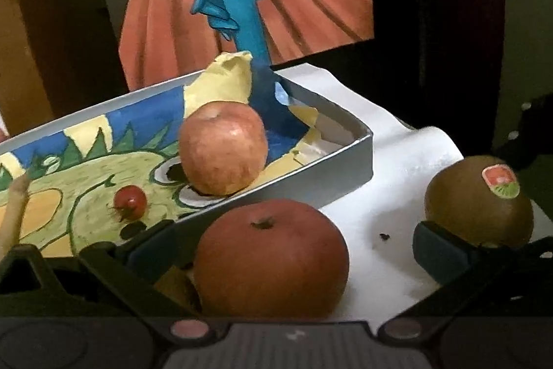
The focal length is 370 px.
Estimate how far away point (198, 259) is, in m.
0.15
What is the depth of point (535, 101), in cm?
19.8
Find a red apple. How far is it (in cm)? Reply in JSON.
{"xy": [223, 147], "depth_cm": 23.4}
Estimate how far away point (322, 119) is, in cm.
28.3
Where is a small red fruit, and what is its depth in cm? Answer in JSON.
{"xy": [131, 198], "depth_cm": 23.3}
